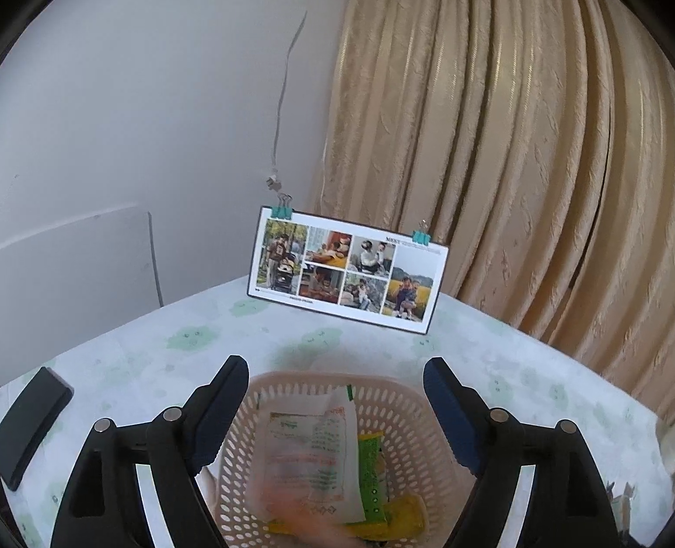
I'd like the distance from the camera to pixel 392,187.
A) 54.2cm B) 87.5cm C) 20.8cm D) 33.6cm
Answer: B) 87.5cm
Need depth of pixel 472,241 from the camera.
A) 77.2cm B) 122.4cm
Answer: A) 77.2cm
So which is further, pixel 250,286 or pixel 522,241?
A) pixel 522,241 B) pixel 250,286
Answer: A) pixel 522,241
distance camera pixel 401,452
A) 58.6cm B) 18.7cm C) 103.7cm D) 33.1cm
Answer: B) 18.7cm
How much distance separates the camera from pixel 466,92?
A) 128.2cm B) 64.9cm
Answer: B) 64.9cm
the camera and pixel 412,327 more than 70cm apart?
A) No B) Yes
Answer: A) No
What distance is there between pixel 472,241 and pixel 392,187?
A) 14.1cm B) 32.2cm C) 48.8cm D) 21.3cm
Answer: B) 32.2cm
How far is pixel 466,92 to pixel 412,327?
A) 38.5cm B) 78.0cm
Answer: B) 78.0cm
